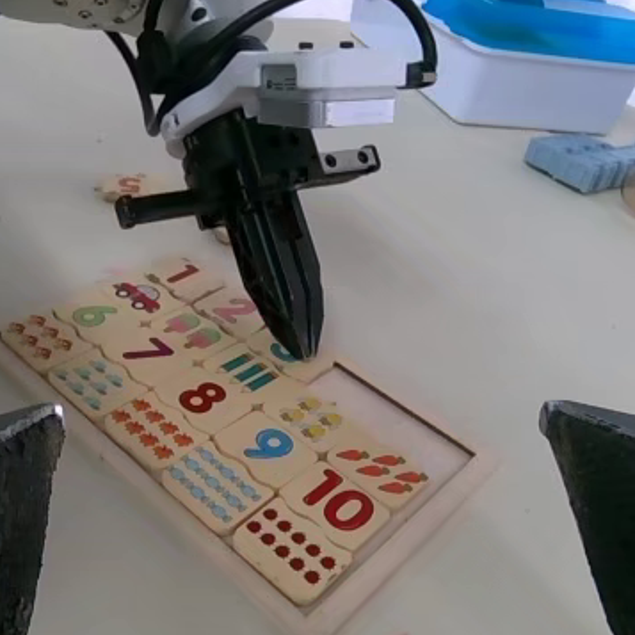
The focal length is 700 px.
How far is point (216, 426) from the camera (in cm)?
28.1
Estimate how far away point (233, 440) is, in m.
0.276
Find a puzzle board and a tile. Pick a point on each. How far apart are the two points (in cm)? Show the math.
Puzzle board: at (297, 474), depth ~ 26.6 cm
Tile: at (349, 514), depth ~ 25.5 cm
Difference in the image plane ~ 2.2 cm
Depth difference = 26.6 - 25.5 = 1.1 cm
Distance = sqrt(difference in the image plane**2 + depth difference**2) = sqrt(2.2**2 + 1.1**2) = 2.5 cm
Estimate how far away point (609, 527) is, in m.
0.085
